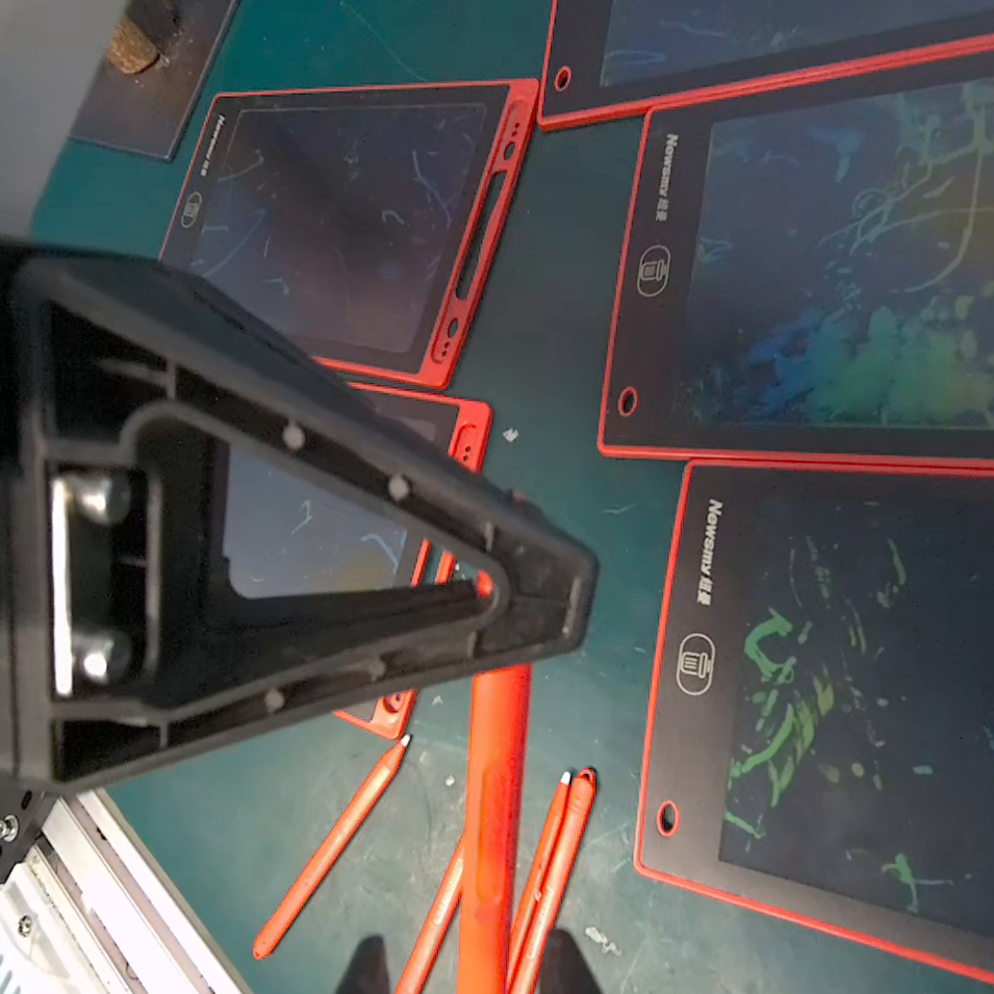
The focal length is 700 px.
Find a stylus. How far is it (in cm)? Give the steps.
Location: (396, 757)
Endpoints: (256, 957), (409, 735)
Span in pixels = √((409 - 256)² + (957 - 735)²) = 270 px
Real span ≈ 11.9 cm
Depth = focal length × real span / span in pixels = 700 × 11.9 / 270 = 30.9 cm
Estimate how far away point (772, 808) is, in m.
0.239
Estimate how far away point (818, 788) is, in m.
0.234
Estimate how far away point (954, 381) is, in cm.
23.7
